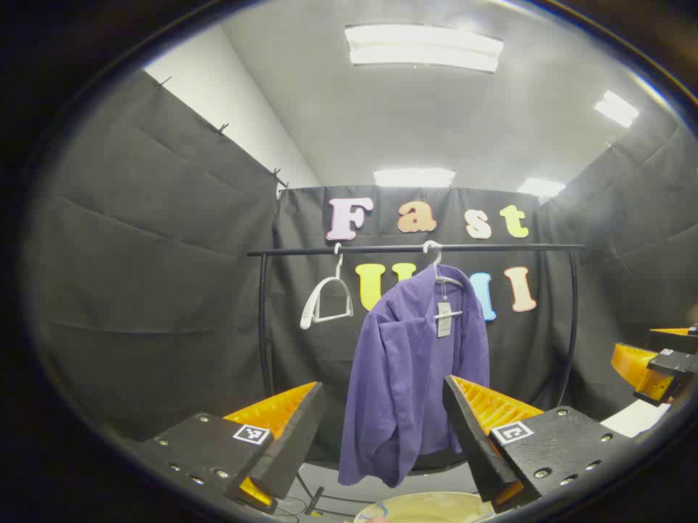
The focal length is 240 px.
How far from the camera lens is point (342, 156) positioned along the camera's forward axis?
2.915 meters

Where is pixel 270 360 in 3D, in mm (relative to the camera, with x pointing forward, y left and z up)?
(1157, 459, -629)

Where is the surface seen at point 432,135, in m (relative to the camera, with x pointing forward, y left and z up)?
(2.214, -0.918, 1.688)

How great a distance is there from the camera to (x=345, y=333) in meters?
1.126

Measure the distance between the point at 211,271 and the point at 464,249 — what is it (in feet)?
3.366

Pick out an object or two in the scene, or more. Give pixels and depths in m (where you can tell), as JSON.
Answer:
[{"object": "small paper tag", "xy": [445, 322], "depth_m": 0.524}, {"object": "purple jacket", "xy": [414, 377], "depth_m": 0.410}, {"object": "laundry hamper", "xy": [424, 508]}, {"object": "white hanger", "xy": [442, 279]}, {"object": "black rail", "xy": [414, 249], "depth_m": 0.555}]

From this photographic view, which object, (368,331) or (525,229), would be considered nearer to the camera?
(368,331)

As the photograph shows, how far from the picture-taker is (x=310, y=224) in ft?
4.829

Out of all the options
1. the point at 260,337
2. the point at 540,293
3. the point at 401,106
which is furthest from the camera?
the point at 401,106

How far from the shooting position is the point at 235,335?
3.277 ft

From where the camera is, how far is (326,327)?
1160 mm

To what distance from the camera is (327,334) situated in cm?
114.5

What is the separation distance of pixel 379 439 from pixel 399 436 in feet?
0.149

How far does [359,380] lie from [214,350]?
2.652 ft

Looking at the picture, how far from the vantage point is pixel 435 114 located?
6.064 ft

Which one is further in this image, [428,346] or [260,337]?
[260,337]

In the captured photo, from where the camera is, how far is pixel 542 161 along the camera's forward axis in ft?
6.257

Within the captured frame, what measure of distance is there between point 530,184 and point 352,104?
2723mm
